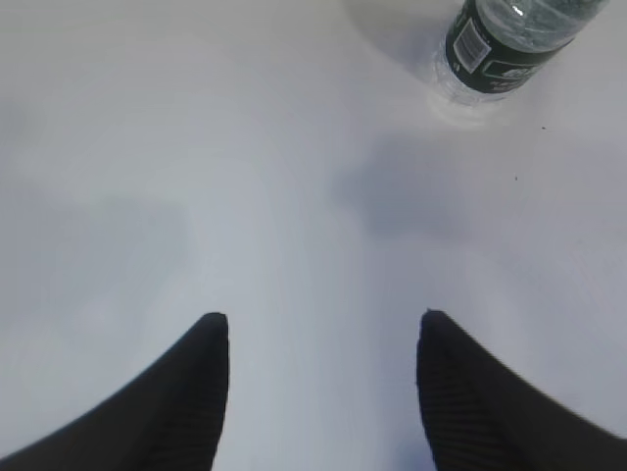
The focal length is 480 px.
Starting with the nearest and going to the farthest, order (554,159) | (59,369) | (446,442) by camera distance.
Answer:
1. (446,442)
2. (59,369)
3. (554,159)

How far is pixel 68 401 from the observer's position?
0.973 ft

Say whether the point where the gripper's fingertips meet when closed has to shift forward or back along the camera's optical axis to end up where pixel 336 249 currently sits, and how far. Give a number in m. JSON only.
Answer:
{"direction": "forward", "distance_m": 0.195}

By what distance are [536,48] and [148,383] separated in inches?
9.68

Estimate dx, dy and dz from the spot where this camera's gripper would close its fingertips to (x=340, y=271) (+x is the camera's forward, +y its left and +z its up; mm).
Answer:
(193, -15, -2)

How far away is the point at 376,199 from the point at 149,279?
0.16 meters

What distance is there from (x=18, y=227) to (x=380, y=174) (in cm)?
23.7

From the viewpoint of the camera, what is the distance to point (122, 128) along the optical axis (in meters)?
0.32

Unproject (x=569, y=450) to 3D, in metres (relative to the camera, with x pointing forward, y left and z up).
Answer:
(0.065, -0.034, -0.031)

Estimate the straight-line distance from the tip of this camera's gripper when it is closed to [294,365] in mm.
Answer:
193

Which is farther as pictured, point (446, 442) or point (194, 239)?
point (194, 239)

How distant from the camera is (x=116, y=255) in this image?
12.20 inches

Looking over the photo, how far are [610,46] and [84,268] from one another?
0.39 metres

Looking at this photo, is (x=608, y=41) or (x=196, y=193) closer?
(x=196, y=193)

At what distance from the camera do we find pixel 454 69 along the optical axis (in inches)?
11.98

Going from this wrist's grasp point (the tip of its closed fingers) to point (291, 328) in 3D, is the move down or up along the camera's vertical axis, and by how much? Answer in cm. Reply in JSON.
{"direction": "down", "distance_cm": 3.8}

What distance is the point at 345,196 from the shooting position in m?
0.32

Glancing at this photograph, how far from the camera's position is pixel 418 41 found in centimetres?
33.8

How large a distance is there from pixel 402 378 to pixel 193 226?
16.5cm

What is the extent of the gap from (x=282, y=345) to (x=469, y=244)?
0.14m

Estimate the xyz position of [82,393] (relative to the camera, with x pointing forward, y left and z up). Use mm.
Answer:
(297, 141, -107)

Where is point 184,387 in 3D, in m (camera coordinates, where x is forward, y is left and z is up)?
(0.086, 0.023, -0.030)

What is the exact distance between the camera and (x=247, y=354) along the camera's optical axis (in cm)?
30.4

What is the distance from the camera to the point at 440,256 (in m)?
0.32

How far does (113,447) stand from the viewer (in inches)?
2.60

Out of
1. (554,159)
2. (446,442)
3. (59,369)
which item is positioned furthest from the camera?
(554,159)

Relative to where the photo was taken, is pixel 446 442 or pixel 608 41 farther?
pixel 608 41
